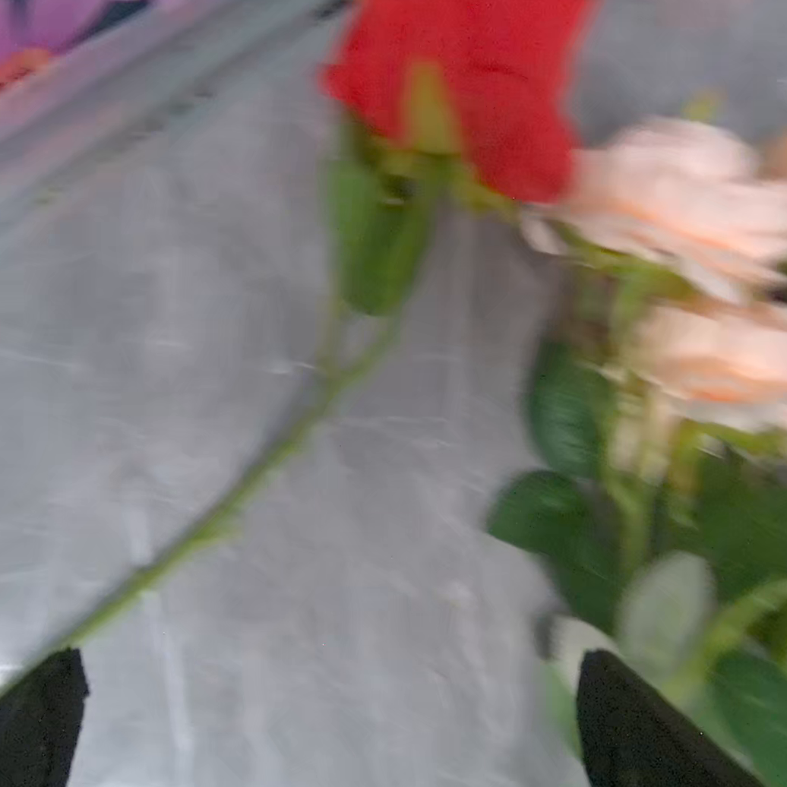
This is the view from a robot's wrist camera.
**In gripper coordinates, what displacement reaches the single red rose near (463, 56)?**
In the gripper's own frame, the offset from the fingertips to the single red rose near (463, 56) is 40 mm to the right, 103 mm up and 111 mm forward.

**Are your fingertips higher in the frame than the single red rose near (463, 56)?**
No.

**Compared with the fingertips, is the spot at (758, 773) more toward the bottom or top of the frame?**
The spot at (758, 773) is closer to the bottom edge than the fingertips.

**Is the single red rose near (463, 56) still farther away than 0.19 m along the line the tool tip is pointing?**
No

